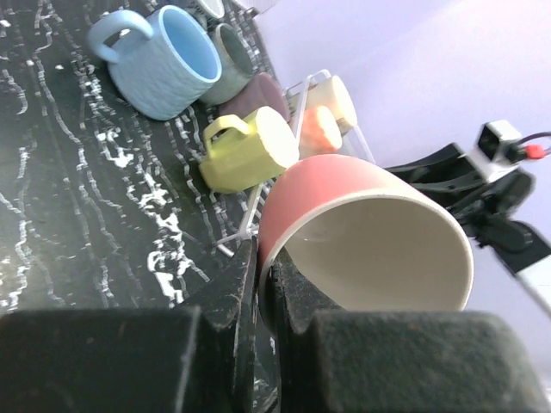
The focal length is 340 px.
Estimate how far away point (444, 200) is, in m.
0.44
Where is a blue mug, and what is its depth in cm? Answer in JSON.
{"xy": [164, 64], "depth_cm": 34.5}
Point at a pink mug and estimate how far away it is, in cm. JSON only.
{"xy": [375, 244], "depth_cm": 17.3}
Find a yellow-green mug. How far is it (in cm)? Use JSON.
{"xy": [255, 150], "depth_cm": 38.4}
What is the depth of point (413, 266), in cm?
15.3
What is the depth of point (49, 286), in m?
0.25
